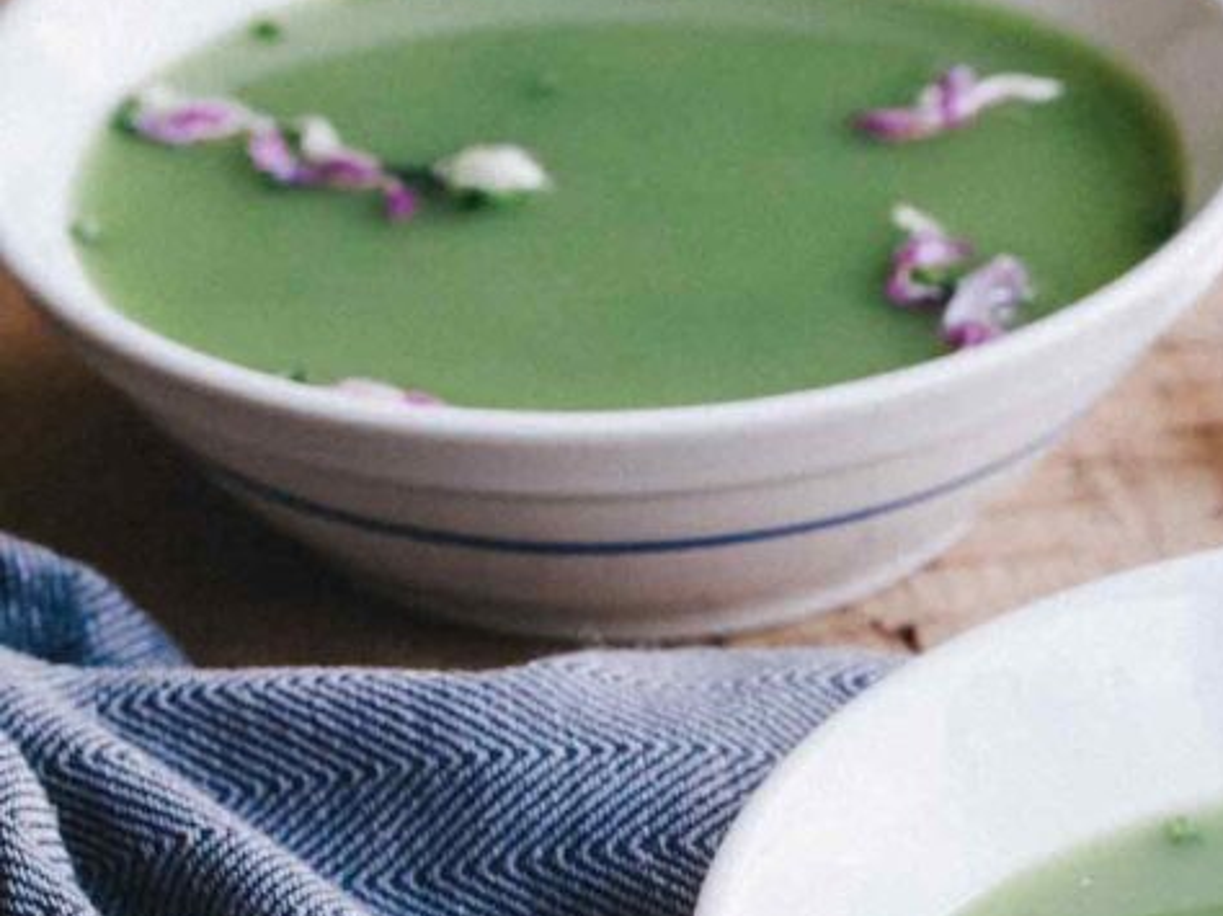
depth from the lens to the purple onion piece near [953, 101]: It's 78.6 cm away.
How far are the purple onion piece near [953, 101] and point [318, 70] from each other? Straight line: 8.6 cm.
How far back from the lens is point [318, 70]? I'd say 80.1 cm.
